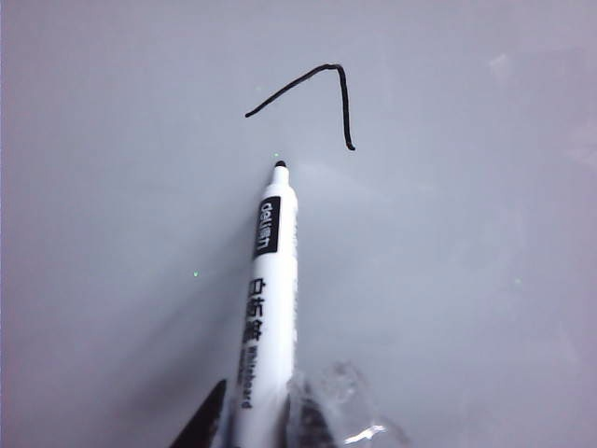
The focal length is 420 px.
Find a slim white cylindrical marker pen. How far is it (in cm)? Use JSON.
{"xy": [266, 309], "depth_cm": 11.5}
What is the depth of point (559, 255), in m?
0.16
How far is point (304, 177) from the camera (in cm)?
17.8
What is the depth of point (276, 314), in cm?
11.5
